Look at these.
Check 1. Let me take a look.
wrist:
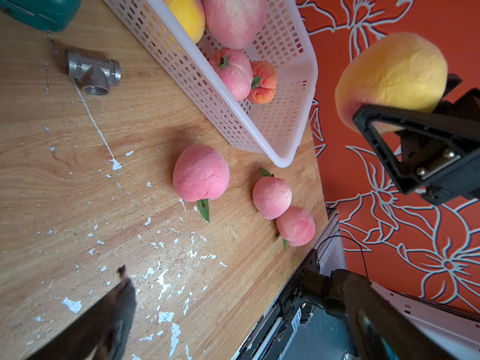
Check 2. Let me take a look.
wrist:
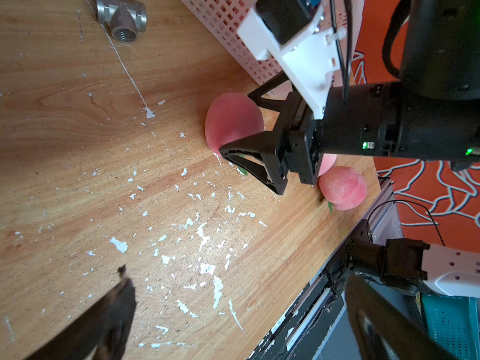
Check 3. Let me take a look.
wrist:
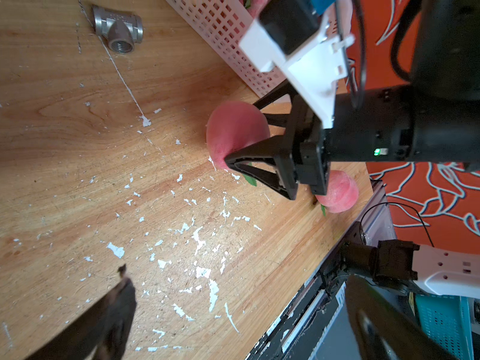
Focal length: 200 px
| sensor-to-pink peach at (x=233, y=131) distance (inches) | 8.8 |
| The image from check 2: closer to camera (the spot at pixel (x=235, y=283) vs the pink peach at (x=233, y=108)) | pink peach at (x=233, y=108) |
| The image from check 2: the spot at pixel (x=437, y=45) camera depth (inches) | 4.4 |
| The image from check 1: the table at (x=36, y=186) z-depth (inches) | 7.2 |
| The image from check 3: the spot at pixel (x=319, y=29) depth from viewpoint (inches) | 4.2 |
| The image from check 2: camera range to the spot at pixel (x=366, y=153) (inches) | 6.9 |
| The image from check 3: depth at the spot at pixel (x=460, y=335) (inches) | 23.8 |
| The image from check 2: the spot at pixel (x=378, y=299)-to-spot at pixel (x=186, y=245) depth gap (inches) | 6.8 |
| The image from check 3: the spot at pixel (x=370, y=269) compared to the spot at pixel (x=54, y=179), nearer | spot at pixel (x=54, y=179) |
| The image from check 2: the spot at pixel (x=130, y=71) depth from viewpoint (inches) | 8.7 |
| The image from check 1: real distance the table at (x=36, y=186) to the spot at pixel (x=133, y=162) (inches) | 3.6 |
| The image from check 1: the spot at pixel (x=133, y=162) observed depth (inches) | 9.7 |
